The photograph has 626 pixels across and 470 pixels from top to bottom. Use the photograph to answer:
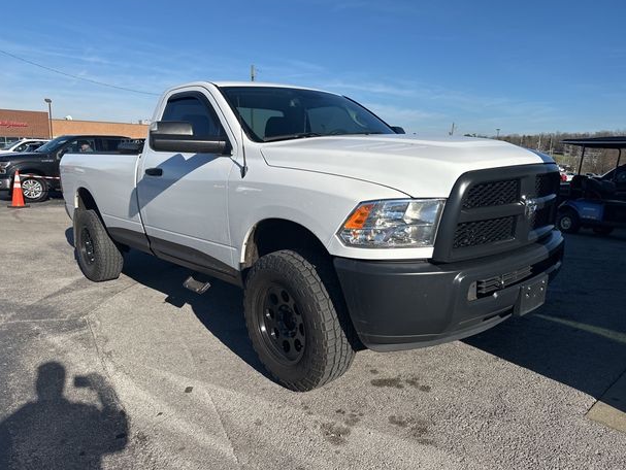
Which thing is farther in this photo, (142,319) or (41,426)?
(142,319)

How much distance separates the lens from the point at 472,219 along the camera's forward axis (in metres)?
2.49

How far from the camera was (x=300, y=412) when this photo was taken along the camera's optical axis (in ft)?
9.21

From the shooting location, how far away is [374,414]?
9.12 ft

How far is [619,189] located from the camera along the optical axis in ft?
33.7

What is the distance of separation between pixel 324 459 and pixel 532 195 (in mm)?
1915

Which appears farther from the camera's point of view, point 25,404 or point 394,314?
point 25,404

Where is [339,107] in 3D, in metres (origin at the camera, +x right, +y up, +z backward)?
(0.24, 1.14, -4.24)

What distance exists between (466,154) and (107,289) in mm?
4197

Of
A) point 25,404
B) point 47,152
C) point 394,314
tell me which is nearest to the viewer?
point 394,314

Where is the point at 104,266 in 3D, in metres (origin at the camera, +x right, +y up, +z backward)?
(-2.33, -0.35, -5.30)

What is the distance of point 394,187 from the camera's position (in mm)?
2430

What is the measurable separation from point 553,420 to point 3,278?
5.73m

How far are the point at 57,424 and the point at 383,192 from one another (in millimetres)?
2231

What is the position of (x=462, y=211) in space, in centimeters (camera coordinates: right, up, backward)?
(77, 12, -244)

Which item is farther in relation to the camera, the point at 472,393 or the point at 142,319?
the point at 142,319

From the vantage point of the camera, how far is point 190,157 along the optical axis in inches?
145

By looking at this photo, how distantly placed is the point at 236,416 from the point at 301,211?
1256 mm

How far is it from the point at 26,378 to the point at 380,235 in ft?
8.48

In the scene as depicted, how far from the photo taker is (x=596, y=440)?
8.20 ft

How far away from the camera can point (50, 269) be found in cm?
599

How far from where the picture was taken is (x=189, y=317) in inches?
172

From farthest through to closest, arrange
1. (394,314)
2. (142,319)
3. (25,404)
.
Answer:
(142,319), (25,404), (394,314)
